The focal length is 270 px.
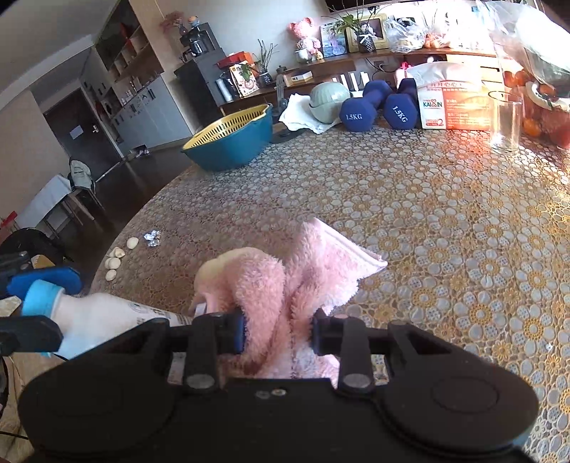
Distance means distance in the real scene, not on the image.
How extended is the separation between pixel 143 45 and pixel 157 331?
141.52 inches

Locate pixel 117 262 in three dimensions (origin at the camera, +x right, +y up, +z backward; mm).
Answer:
(-280, -33, -395)

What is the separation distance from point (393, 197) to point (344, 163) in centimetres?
11.2

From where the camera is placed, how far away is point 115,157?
411.3 cm

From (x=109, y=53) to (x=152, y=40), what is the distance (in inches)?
51.04

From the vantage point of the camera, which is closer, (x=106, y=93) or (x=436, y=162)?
(x=436, y=162)

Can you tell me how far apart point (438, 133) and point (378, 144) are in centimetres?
10.5

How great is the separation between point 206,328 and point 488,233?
0.241 m

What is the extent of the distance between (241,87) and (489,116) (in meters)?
2.240

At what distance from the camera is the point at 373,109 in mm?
386

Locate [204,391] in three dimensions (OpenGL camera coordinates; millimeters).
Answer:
(-17, -33, -51)

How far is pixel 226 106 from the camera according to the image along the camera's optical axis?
2.251m

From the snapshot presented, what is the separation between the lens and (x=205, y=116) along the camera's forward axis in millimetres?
2542

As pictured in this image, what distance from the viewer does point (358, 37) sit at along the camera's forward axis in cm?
127.3

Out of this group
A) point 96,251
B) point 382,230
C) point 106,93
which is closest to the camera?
point 382,230

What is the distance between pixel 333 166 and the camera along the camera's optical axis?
1.188ft

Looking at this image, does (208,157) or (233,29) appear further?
(233,29)

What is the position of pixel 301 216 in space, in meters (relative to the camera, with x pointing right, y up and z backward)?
(0.025, 0.031, -0.305)

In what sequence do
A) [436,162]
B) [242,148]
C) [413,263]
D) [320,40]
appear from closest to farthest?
[413,263]
[436,162]
[242,148]
[320,40]

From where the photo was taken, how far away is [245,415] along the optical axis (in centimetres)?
4.4

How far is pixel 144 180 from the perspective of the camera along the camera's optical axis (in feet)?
8.920

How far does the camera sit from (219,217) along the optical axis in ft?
1.222
